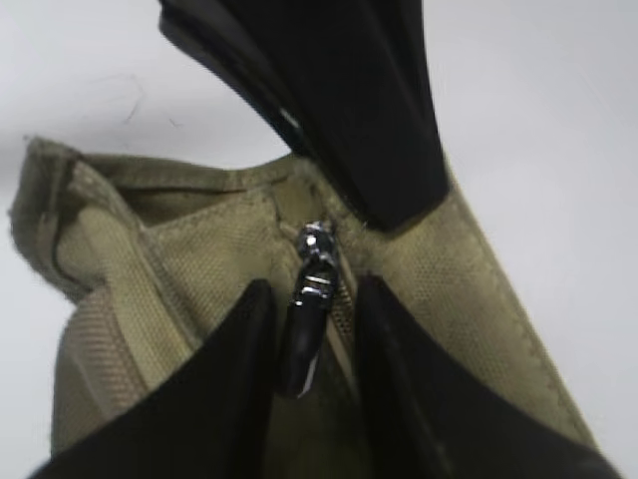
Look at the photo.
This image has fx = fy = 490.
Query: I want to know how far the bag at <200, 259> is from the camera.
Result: about 5.2 inches
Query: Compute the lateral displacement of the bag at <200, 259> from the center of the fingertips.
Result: left 1.2 inches
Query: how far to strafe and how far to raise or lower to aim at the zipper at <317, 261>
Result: right 0.0 inches / up 0.4 inches
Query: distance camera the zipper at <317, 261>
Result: about 5.2 inches
